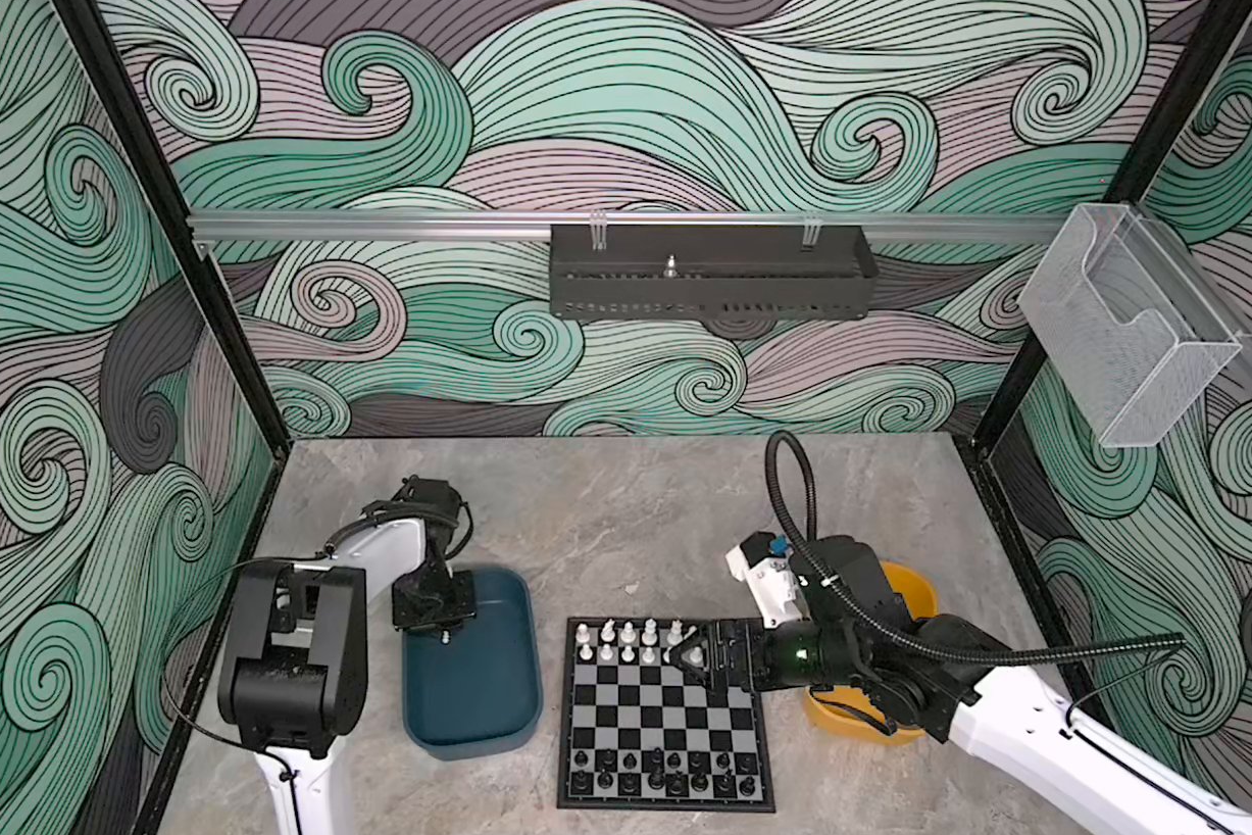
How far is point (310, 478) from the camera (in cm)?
119.3
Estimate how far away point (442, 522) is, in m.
0.783
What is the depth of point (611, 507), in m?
1.164
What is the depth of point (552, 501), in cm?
118.0
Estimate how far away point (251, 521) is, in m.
1.196
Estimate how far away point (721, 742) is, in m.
0.887
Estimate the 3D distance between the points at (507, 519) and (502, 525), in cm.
1.3
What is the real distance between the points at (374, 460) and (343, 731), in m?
0.735
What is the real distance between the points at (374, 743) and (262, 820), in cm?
14.3
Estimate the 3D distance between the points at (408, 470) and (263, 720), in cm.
70.0
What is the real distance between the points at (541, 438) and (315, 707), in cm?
78.7
